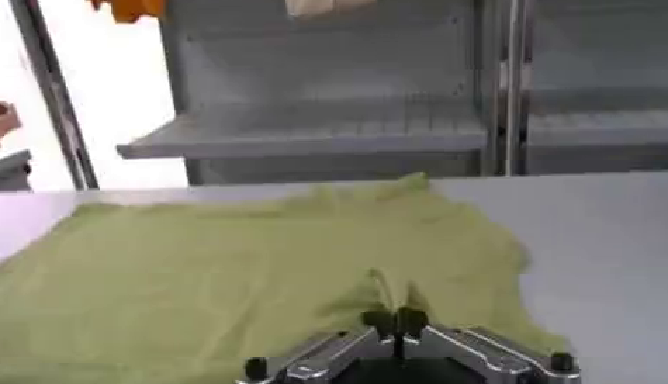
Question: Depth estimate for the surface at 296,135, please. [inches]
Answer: Somewhere near 45.7 inches.

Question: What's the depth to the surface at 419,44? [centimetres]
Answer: Roughly 134.3 centimetres from the viewpoint.

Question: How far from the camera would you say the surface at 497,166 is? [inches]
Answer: About 36.9 inches.

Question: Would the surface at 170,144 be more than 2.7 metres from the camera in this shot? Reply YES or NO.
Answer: NO

